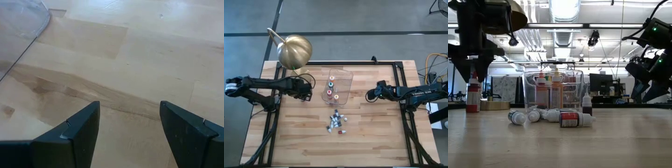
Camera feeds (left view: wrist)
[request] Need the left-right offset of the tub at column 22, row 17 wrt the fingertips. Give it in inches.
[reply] 6.1 inches left
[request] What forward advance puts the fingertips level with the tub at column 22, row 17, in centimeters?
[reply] 15.0 centimeters
